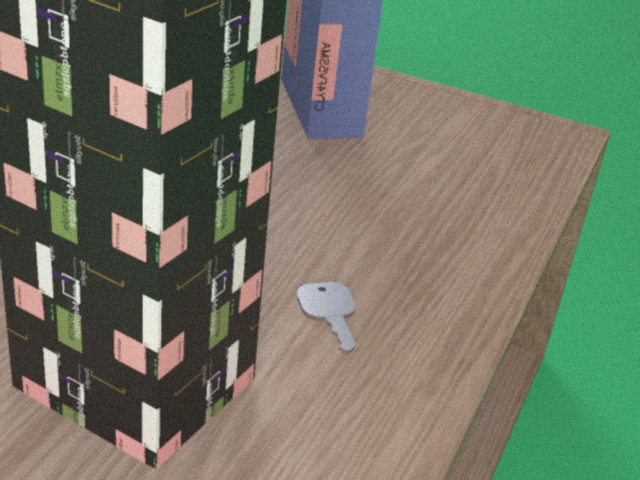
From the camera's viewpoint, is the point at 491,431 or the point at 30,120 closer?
the point at 30,120

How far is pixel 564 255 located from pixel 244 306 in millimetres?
396

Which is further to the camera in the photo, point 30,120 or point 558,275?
point 558,275

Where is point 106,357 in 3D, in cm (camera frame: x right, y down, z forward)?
(-8.0, 4.4, 37.1)

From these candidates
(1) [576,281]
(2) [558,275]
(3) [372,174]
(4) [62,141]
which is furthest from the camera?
(1) [576,281]

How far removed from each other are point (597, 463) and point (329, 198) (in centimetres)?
29.8

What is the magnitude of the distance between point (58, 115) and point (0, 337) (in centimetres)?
15.5

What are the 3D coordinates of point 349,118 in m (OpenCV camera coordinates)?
(0.019, -0.077, 0.627)

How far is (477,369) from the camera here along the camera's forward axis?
45.8cm

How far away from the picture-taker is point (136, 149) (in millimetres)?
313

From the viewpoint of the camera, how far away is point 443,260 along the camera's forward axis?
1.739ft

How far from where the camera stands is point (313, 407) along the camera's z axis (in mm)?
426

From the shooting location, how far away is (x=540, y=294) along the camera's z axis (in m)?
0.759

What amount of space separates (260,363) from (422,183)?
0.197 metres

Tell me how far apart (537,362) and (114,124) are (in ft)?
1.763

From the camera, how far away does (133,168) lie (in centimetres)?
31.8

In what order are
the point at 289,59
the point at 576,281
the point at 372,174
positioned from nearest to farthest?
the point at 372,174 → the point at 289,59 → the point at 576,281

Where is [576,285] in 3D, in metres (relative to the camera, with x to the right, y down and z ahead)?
(0.231, 0.041, 0.888)

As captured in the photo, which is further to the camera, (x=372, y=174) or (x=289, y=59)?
(x=289, y=59)

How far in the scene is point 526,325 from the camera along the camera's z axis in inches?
30.63

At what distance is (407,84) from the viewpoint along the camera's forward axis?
0.715 m

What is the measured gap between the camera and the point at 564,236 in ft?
2.384

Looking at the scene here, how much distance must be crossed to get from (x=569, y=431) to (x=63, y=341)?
1.509 ft
